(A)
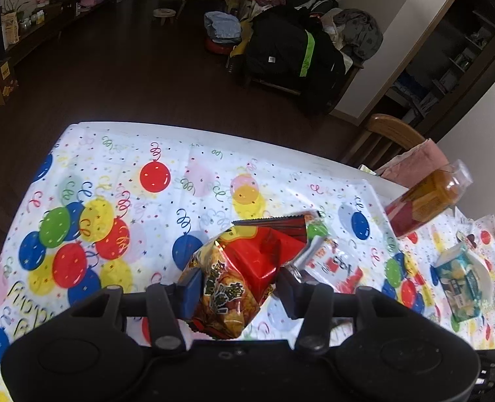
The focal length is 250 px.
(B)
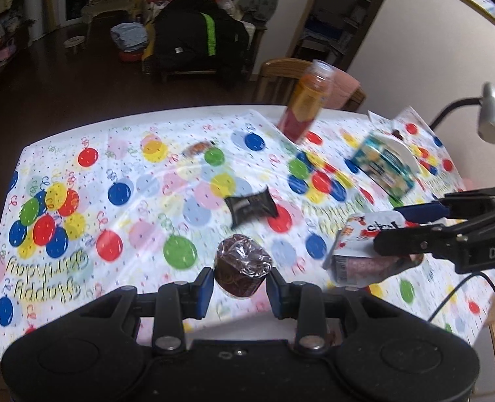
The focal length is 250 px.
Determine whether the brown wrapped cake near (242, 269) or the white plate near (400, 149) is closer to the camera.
the brown wrapped cake
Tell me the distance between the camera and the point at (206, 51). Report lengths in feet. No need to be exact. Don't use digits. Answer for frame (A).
six feet
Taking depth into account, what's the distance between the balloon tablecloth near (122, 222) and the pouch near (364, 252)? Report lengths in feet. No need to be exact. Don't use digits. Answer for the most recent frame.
one foot
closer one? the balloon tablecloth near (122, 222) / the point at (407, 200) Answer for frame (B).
the balloon tablecloth near (122, 222)
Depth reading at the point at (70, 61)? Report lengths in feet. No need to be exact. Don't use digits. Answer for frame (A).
five feet
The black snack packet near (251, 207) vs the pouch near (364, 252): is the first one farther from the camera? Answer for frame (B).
yes
